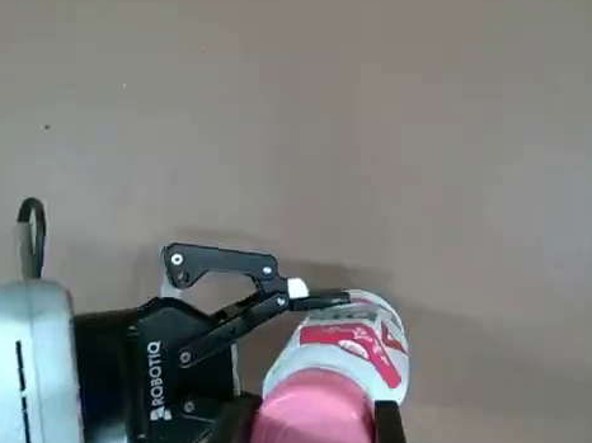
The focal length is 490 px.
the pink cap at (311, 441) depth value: 13.3 cm
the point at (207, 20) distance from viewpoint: 36.7 cm
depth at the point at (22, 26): 39.5 cm
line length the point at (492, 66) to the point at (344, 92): 10.1 cm
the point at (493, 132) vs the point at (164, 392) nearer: the point at (164, 392)
